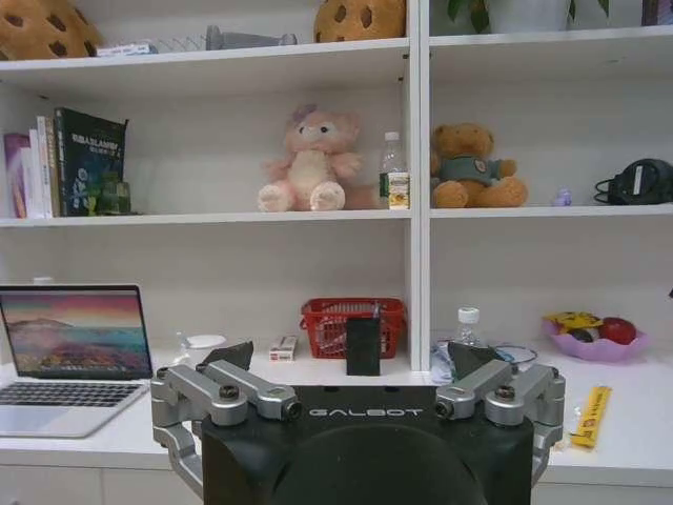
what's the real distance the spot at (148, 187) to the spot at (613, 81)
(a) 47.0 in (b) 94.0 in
(a) 47.0 in
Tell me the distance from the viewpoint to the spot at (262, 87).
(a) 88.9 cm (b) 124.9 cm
(a) 88.9 cm
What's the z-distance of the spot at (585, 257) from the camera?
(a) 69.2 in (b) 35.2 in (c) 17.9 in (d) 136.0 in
(b) 35.2 in
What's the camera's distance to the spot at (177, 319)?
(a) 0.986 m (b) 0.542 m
(a) 0.986 m
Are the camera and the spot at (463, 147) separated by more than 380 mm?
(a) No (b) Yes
(b) Yes
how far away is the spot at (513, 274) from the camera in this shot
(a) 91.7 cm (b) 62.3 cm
(a) 91.7 cm
